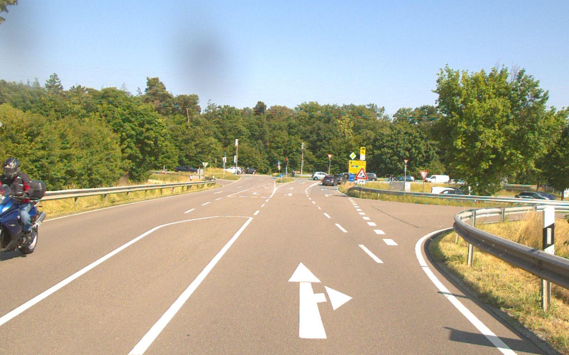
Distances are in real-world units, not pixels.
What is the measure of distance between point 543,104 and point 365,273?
34.2m

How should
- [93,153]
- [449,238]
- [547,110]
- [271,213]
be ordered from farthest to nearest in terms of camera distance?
[93,153], [547,110], [271,213], [449,238]

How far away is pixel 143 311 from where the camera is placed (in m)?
6.52

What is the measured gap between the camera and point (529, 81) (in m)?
40.6

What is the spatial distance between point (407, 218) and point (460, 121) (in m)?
18.3

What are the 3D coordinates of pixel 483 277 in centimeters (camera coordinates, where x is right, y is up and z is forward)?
(316, -152, 892)

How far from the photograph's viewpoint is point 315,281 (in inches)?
338

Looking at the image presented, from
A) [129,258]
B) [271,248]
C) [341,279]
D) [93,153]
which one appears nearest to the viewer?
[341,279]

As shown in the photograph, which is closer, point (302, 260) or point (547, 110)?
point (302, 260)

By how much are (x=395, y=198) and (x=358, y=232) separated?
26375 mm

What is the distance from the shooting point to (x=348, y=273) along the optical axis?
9.28m

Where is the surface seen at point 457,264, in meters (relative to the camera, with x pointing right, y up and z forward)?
(3.25, -1.56, 10.60)

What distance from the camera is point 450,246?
1355 centimetres

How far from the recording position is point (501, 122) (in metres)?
40.7

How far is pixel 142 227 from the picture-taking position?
54.9 ft

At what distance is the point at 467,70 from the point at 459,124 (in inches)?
192

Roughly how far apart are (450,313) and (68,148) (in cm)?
4448

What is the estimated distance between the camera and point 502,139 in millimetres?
39509

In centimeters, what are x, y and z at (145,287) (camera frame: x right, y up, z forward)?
(-190, -144, 789)

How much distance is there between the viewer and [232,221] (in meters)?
19.6

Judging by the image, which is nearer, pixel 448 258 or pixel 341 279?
pixel 341 279

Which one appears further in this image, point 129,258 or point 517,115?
point 517,115

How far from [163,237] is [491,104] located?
31.7 meters
